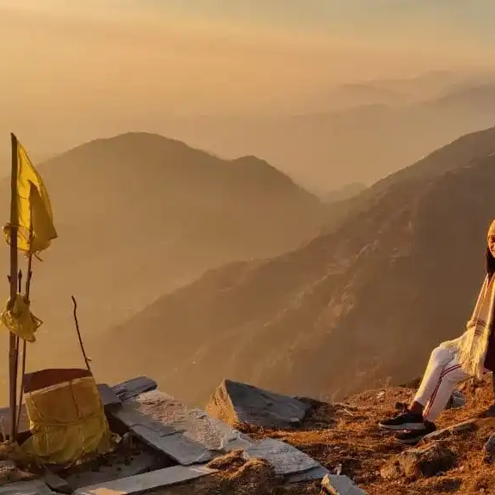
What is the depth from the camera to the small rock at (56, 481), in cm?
529.3
